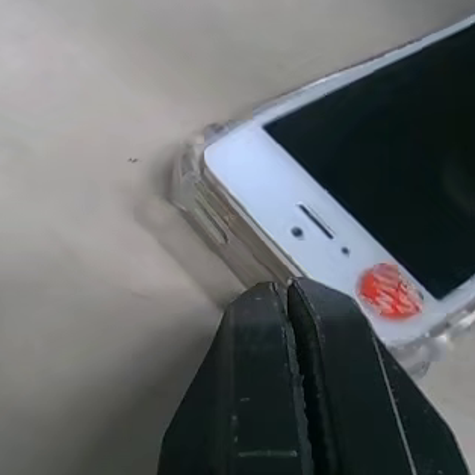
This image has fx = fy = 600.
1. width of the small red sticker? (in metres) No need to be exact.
0.01 m
